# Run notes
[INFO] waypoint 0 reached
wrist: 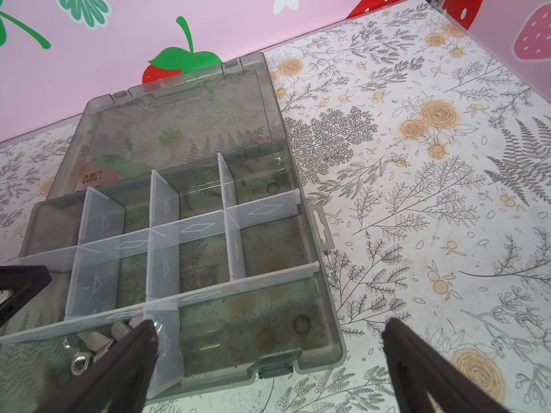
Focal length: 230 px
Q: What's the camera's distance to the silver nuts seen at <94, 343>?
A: 22.5 centimeters
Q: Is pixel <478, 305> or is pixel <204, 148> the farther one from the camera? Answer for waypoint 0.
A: Pixel <204, 148>
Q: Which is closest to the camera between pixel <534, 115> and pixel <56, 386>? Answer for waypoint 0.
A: Pixel <56, 386>
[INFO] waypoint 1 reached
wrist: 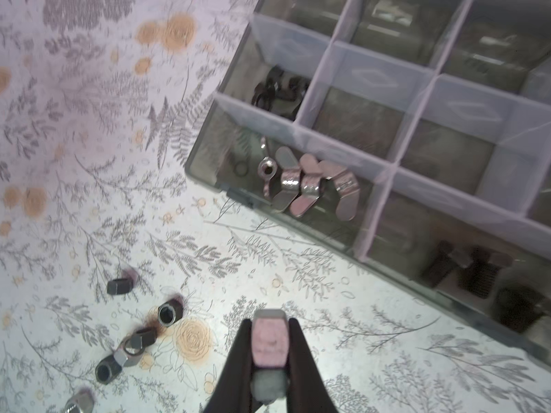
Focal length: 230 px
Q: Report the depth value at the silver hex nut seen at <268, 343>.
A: 7.7 centimeters
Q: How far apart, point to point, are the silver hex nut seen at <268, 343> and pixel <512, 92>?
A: 25.9 centimeters
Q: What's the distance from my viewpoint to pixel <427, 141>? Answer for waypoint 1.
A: 19.9 centimeters
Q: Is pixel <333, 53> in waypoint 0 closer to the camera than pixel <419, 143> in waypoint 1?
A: No
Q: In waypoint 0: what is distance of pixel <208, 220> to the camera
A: 22.8 centimeters
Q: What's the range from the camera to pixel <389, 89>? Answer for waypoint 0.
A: 32.4 centimeters
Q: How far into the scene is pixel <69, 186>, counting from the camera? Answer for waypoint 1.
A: 27.7 centimeters
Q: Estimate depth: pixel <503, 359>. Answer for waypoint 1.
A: 18.1 centimeters
